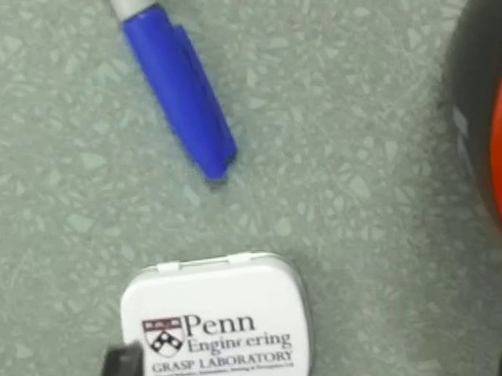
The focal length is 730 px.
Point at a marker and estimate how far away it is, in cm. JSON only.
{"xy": [163, 49], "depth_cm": 20.1}
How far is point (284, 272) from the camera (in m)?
0.224
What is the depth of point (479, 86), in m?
0.144
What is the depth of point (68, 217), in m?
0.240
